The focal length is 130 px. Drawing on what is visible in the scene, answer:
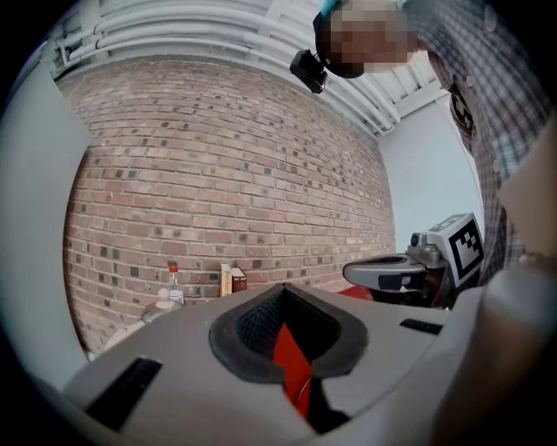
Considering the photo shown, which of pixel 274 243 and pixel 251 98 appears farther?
pixel 251 98

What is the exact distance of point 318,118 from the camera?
93.8 cm

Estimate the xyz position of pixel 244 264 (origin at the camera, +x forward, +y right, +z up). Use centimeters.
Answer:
(55.5, -15.9, -19.6)

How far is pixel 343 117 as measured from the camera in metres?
1.161

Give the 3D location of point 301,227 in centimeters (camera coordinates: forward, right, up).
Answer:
(71.0, 11.2, -4.1)

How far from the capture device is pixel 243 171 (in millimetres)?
605

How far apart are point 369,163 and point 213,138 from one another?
1.485 meters

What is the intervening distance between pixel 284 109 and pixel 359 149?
2.887 feet

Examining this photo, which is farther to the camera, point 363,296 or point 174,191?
point 363,296

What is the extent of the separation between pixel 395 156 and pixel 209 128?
208.4 centimetres

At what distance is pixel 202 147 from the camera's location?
52.6cm

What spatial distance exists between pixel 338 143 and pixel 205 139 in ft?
3.378

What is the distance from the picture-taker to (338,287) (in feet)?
2.580

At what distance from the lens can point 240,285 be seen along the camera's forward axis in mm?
384

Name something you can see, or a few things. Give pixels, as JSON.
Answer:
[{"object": "kettle", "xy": [159, 304]}]

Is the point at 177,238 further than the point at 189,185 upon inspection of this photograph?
No

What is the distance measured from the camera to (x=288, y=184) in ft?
2.324

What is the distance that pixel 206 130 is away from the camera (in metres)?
0.541
